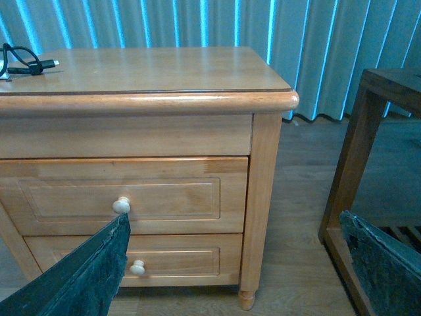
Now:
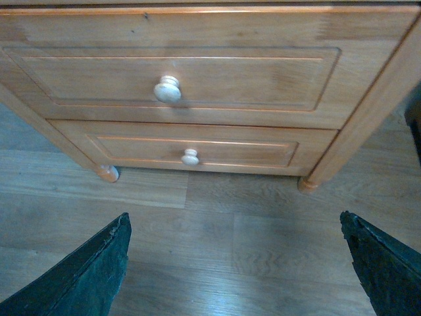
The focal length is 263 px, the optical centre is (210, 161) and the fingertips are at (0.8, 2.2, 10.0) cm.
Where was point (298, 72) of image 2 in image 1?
[201, 192]
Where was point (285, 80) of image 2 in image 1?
[195, 197]
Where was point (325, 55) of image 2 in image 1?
[212, 181]
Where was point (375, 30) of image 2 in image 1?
[232, 168]
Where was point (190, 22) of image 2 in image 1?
[136, 165]
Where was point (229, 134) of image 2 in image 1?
[167, 243]
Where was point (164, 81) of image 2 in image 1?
[120, 199]
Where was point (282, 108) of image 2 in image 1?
[198, 217]
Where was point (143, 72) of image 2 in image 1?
[107, 195]
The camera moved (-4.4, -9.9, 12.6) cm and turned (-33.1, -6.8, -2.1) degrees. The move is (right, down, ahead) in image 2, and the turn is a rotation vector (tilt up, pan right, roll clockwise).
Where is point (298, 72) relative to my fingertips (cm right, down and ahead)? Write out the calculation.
Same point in image 1: (201, 192)
Lens distortion: small
With the camera's turn undone = (201, 192) rotated by (33.1, 6.8, 2.1) degrees = (236, 30)
Parallax in x = 236 − 298 = -62 px
Pixels from centre = 236 − 210 = 26 px
Depth = (focal length × move right − pixels from centre × move ahead) ÷ parallax = (263 × (-4.4) − 26 × 12.6) ÷ (-62) = (-1157.2 − 327.6) ÷ (-62) = -1484.8 ÷ (-62) = 23.9 cm
Right of the camera = (x − centre x) × depth ÷ focal length = (298 − 210) × 23.9 ÷ 263 = 8.0 cm
Down from the camera = (y − centre y) × depth ÷ focal length = (72 − 161) × 23.9 ÷ 263 = -8.1 cm
From the fingertips = (right, down, depth) − fingertips = (8.0, -8.1, 23.9) − (0.8, 2.2, 10.0) = (7.2, -10.3, 13.9) cm
Between the fingers? no
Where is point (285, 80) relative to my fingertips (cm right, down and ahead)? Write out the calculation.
Same point in image 1: (195, 197)
Lens distortion: small
With the camera's turn undone = (195, 197) rotated by (33.1, 6.8, 2.1) degrees = (229, 36)
Parallax in x = 229 − 285 = -56 px
Pixels from centre = 229 − 210 = 19 px
Depth = (focal length × move right − pixels from centre × move ahead) ÷ parallax = (263 × (-4.4) − 19 × 12.6) ÷ (-56) = (-1157.2 − 239.4) ÷ (-56) = -1396.6 ÷ (-56) = 24.9 cm
Right of the camera = (x − centre x) × depth ÷ focal length = (285 − 210) × 24.9 ÷ 263 = 7.1 cm
Down from the camera = (y − centre y) × depth ÷ focal length = (80 − 161) × 24.9 ÷ 263 = -7.7 cm
From the fingertips = (right, down, depth) − fingertips = (7.1, -7.7, 24.9) − (0.8, 2.2, 10.0) = (6.3, -9.9, 14.9) cm
Between the fingers? no
